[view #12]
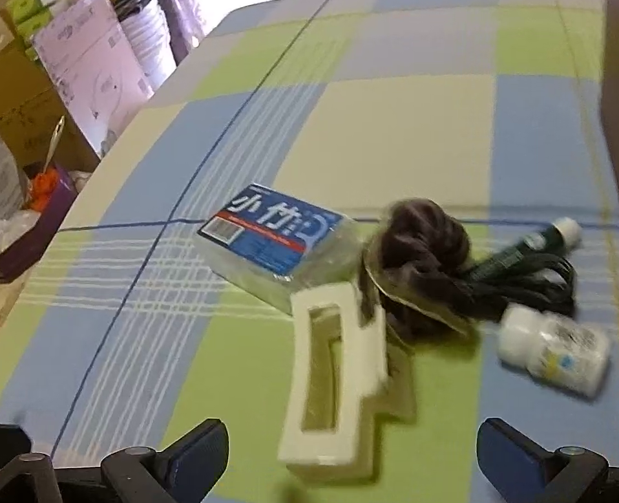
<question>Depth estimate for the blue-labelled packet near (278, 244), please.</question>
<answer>It's 25.0 cm away.</answer>
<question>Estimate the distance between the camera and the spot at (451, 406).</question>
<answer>The depth is 19.2 cm.</answer>
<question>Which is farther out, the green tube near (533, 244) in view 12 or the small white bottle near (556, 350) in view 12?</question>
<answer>The green tube sits farther back.</answer>
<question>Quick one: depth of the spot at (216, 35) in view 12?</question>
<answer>About 59.0 cm.</answer>
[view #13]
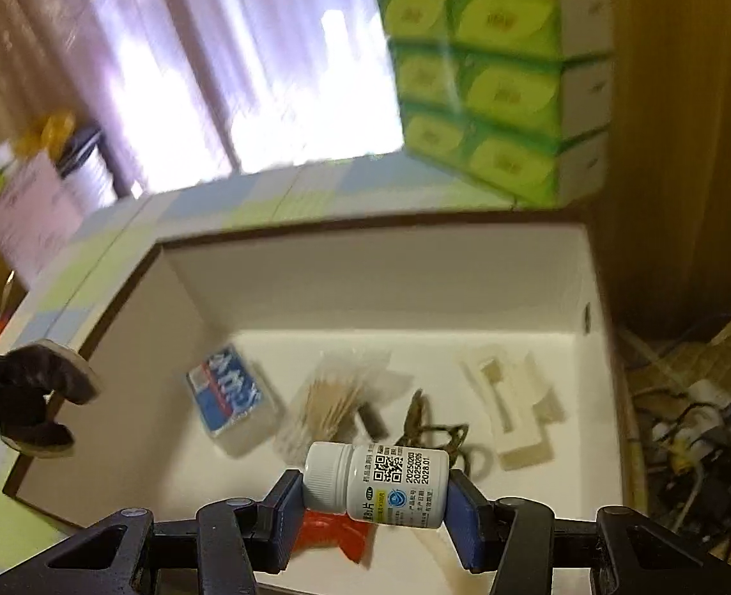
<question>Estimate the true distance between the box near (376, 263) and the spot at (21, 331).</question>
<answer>Around 56.9 cm, point to point.</answer>
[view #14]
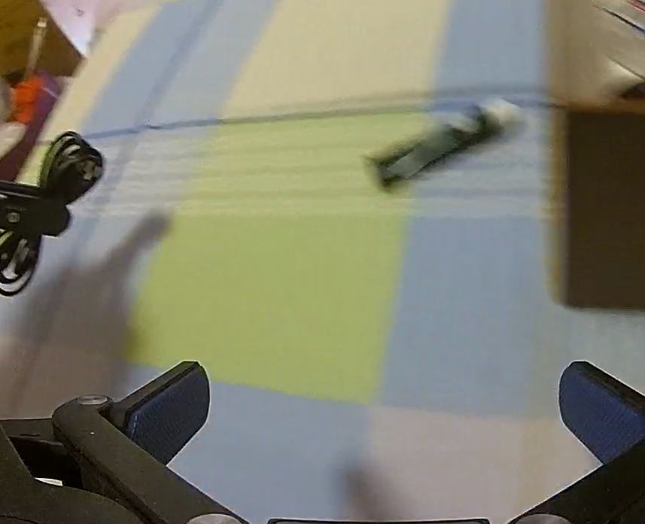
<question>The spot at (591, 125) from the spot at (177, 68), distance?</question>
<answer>I'd say 36.7 cm.</answer>
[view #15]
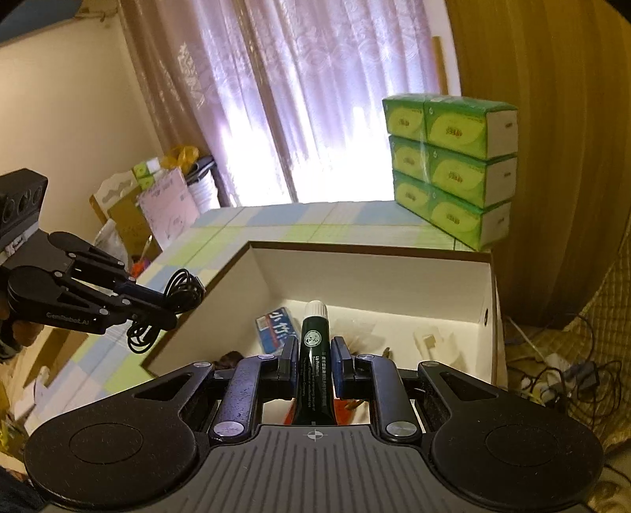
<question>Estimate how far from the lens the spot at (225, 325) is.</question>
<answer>It's roughly 40.4 cm from the lens.</answer>
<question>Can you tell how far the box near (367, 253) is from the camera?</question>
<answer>Maybe 36.0 cm.</answer>
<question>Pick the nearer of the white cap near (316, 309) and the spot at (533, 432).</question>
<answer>The spot at (533, 432), I think.</answer>
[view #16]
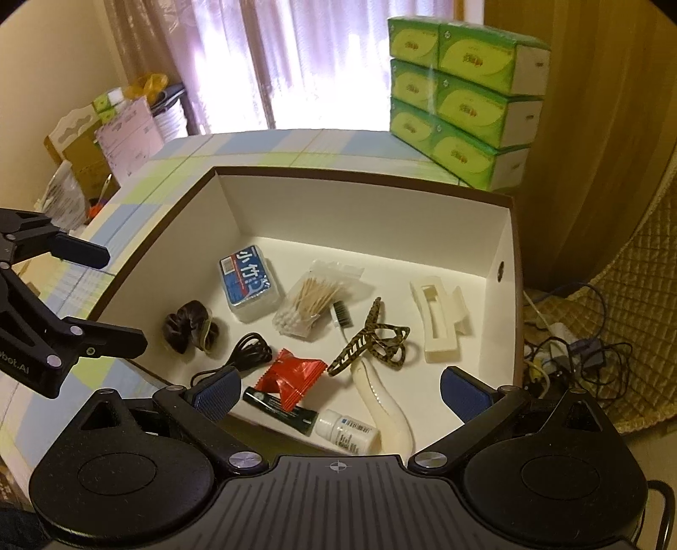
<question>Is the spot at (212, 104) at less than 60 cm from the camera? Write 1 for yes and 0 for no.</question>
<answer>0</answer>
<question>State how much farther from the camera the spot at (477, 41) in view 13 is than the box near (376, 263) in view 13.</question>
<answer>The spot at (477, 41) in view 13 is 6.8 cm farther back.</answer>
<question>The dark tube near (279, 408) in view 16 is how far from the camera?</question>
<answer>Approximately 26.2 cm.</answer>
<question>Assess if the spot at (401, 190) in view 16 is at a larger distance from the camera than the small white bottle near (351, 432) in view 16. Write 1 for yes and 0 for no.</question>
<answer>1</answer>
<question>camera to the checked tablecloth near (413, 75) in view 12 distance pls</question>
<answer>I'd say 38.8 cm.</answer>
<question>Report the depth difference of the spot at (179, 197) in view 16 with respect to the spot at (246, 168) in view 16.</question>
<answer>It's 19.3 cm deeper.</answer>
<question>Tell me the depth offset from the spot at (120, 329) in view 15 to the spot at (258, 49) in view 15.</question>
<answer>About 64.0 cm further away.</answer>
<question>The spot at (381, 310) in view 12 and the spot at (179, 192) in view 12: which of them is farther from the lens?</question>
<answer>Farther: the spot at (179, 192) in view 12</answer>
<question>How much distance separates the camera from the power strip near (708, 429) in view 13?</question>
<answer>The depth is 48.4 cm.</answer>
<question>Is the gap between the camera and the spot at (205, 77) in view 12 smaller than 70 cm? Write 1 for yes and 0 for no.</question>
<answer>1</answer>
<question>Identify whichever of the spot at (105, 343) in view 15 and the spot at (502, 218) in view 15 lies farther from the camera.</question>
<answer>The farther one is the spot at (105, 343) in view 15.</answer>
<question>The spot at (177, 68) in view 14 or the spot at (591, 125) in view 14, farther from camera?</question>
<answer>Farther: the spot at (177, 68) in view 14</answer>
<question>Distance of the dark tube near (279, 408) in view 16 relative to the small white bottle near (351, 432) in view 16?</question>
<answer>Straight line: 6.8 cm.</answer>
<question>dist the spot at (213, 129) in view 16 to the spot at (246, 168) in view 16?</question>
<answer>Around 157.0 cm, point to point.</answer>
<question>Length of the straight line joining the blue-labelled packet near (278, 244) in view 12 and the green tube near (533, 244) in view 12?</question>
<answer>About 13.1 cm apart.</answer>
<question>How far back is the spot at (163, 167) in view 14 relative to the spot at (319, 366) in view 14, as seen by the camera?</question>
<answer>About 11.5 cm.</answer>
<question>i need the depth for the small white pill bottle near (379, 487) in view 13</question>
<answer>That's 12.5 cm.</answer>
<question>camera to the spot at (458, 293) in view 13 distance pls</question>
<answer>I'd estimate 35.6 cm.</answer>
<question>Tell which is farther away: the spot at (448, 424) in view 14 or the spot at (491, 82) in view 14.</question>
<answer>The spot at (491, 82) in view 14, it's more distant.</answer>
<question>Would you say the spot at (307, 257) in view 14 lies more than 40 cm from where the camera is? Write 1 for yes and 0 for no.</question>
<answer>0</answer>
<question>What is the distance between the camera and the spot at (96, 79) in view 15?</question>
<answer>It's about 125.7 cm away.</answer>
